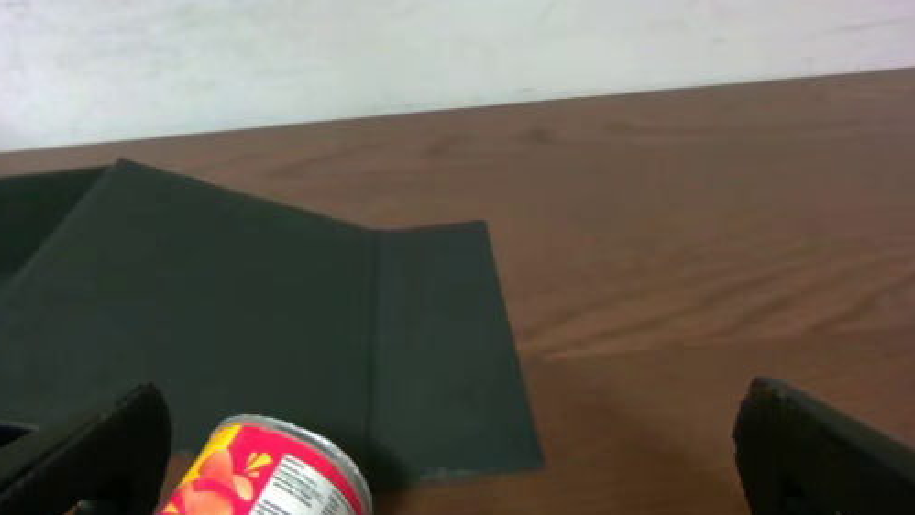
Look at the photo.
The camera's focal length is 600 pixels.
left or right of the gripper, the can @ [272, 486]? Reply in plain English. The lateral correction needed for the can @ [272, 486] is to the left.
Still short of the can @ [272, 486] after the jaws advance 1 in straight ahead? yes
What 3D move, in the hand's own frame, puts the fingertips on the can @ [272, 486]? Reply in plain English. In the end effector's own frame, reaching the can @ [272, 486] takes a move of 2.2 in left, 3.6 in down and 2.5 in forward.
